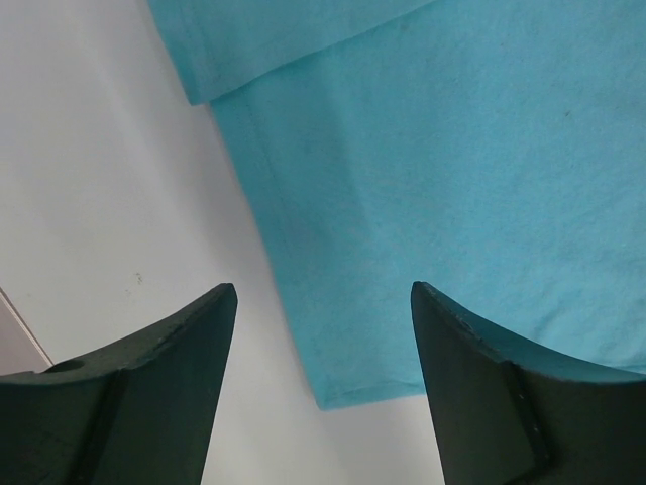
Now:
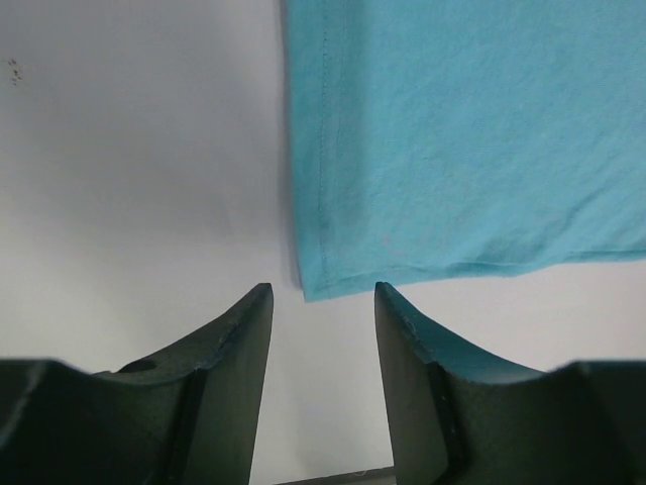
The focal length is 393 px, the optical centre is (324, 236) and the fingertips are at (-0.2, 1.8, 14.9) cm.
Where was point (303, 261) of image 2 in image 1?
[311, 377]
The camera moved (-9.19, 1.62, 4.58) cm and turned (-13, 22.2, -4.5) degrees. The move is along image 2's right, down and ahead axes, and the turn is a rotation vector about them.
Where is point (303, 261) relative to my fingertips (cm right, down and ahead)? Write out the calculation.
In image 1: (311, 377)
Lens distortion: small
Without the rotation = (311, 377) rotated by (13, -22.2, 4.5) degrees = (145, 282)
Parallax in x = 145 - 303 = -158 px
Pixels from centre = 145 - 324 = -179 px
Depth = (focal length · move right - pixels from centre · move ahead) / parallax = (393 · (-9.19) - (-179) · 4.58) / (-158) = (-3611.67 - (-819.82)) / (-158) = -2791.85 / (-158) = 17.7 cm
Right of the camera = (x - centre x) · depth / focal length = (303 - 324) · 17.7 / 393 = -0.9 cm
Down from the camera = (y - centre y) · depth / focal length = (261 - 236) · 17.7 / 393 = 1.1 cm
Offset = (right, down, depth) - fingertips = (-0.9, 1.1, 17.7) - (-0.2, 1.8, 14.9) = (-0.7, -0.7, 2.8) cm
Is that point where the fingertips would close? no
